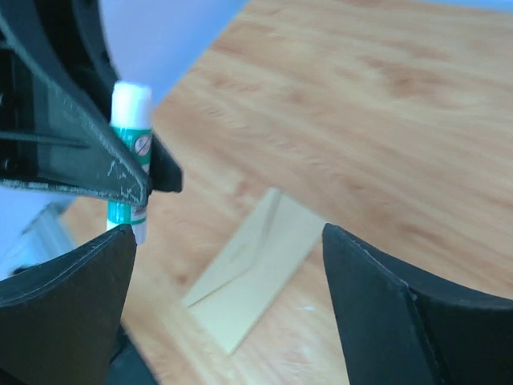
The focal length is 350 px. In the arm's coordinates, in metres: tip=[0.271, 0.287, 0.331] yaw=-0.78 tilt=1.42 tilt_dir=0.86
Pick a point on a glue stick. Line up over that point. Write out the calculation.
Glue stick: pixel (131, 96)
Spot straight below the gripper: (339, 331)
Gap right in the picture ≈ -0.019 m
Gap up in the picture ≈ 0.049 m
Picture right, in the arm's axes = (cos(yaw), sin(yaw)) = (cos(-0.78), sin(-0.78)) = (0.711, -0.703)
Picture up, in the arm's axes = (-sin(yaw), cos(yaw)) = (0.703, 0.711)
Move = gap right × picture right + gap up × picture up = -0.019 × (0.711, -0.703) + 0.049 × (0.703, 0.711) = (0.021, 0.048) m
Target = tip + move = (0.271, 0.287) + (0.021, 0.048) = (0.292, 0.335) m
Distance to move = √(0.021² + 0.048²) = 0.052 m
Lined up before the move (within 0.02 m)? 0.052 ≥ 0.02, so no
